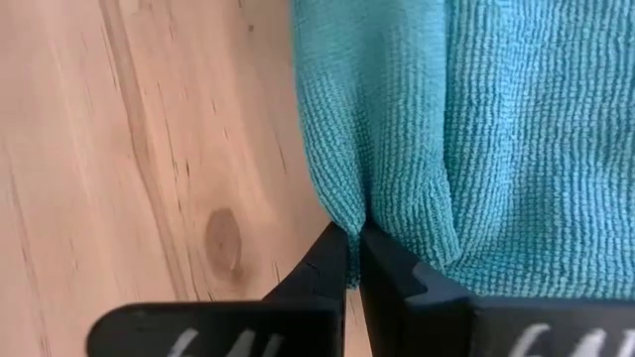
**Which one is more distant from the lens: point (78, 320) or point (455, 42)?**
point (78, 320)

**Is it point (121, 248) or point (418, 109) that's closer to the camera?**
point (418, 109)

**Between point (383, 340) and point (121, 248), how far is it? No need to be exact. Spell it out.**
thirteen centimetres

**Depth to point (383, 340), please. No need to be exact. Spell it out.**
seven centimetres

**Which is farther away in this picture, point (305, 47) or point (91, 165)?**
point (91, 165)

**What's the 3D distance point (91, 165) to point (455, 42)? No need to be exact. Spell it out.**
sixteen centimetres

